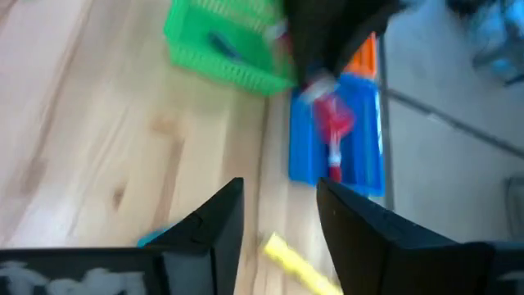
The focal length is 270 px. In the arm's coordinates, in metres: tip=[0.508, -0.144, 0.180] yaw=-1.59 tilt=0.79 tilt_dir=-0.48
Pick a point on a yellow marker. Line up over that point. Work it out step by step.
Yellow marker: pixel (277, 250)
Going straight down, the gripper lands at: (195, 216)
Error right in the image: about 0.087 m
Error up in the image: about -0.032 m
Image right, in the arm's axes = (cos(yaw), sin(yaw)) = (cos(-1.59), sin(-1.59)) = (-0.019, -1.000)
Image up, in the arm's axes = (-sin(yaw), cos(yaw)) = (1.000, -0.019)
Move = error right * image right + error up * image up = 0.087 * (-0.019, -1.000) + (-0.032) * (1.000, -0.019) = (-0.034, -0.086) m
Goal = tip + move = (0.508, -0.144) + (-0.034, -0.086) = (0.474, -0.230) m
Distance to move = sqrt((-0.034)^2 + (-0.086)^2) = 0.092 m
Already lined up (within 0.02 m)? 0.092 >= 0.02, so no
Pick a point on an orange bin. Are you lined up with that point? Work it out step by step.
Orange bin: pixel (361, 65)
Going straight down, the gripper lands at: (195, 216)
Error right in the image: about 0.200 m
Error up in the image: about 0.204 m
Image right, in the arm's axes = (cos(yaw), sin(yaw)) = (cos(-1.59), sin(-1.59)) = (-0.019, -1.000)
Image up, in the arm's axes = (-sin(yaw), cos(yaw)) = (1.000, -0.019)
Move = error right * image right + error up * image up = 0.200 * (-0.019, -1.000) + 0.204 * (1.000, -0.019) = (0.200, -0.204) m
Goal = tip + move = (0.508, -0.144) + (0.200, -0.204) = (0.708, -0.348) m
Distance to move = sqrt(0.200^2 + (-0.204)^2) = 0.286 m
Lined up (within 0.02 m)? 0.286 >= 0.02, so no
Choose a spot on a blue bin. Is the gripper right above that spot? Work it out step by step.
Blue bin: pixel (361, 144)
Going straight down, the gripper lands at: (195, 216)
Error right in the image: about 0.207 m
Error up in the image: about 0.098 m
Image right, in the arm's axes = (cos(yaw), sin(yaw)) = (cos(-1.59), sin(-1.59)) = (-0.019, -1.000)
Image up, in the arm's axes = (-sin(yaw), cos(yaw)) = (1.000, -0.019)
Move = error right * image right + error up * image up = 0.207 * (-0.019, -1.000) + 0.098 * (1.000, -0.019) = (0.094, -0.209) m
Goal = tip + move = (0.508, -0.144) + (0.094, -0.209) = (0.602, -0.353) m
Distance to move = sqrt(0.094^2 + (-0.209)^2) = 0.229 m
Lined up (within 0.02 m)? 0.229 >= 0.02, so no
